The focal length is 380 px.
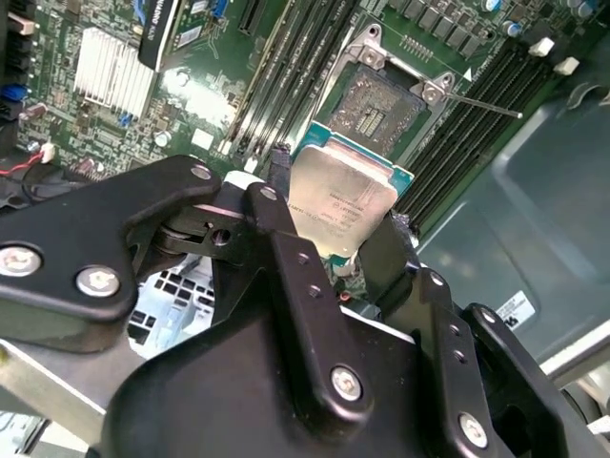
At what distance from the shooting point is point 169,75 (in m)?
0.243

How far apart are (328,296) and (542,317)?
15.3 cm

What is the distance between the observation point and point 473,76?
23.6 centimetres

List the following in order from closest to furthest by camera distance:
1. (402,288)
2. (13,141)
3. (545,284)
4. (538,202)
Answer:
(402,288)
(545,284)
(538,202)
(13,141)

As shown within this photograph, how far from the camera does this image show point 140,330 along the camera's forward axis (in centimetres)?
28.8

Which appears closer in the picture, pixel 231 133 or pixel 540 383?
pixel 540 383

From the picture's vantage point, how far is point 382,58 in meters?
0.229

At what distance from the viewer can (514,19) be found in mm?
216

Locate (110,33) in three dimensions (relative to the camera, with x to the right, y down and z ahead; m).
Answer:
(-0.118, -0.118, 0.229)

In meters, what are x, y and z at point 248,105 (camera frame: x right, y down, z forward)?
(-0.036, -0.080, 0.249)

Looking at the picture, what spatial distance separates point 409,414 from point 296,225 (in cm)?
9.1

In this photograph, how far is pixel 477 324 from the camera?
10.8 centimetres

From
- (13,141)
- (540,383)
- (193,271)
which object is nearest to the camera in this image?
(540,383)

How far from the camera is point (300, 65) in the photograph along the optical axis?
0.767 feet

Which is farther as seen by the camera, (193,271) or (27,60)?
(193,271)

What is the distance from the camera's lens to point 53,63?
24.2cm

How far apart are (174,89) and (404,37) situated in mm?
149

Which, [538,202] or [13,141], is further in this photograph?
[13,141]

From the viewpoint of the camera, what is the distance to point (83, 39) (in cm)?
22.5

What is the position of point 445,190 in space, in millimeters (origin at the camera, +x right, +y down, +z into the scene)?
(104, -27, 277)

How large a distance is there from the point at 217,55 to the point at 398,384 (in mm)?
223

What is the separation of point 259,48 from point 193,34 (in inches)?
1.99

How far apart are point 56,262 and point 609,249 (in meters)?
0.206
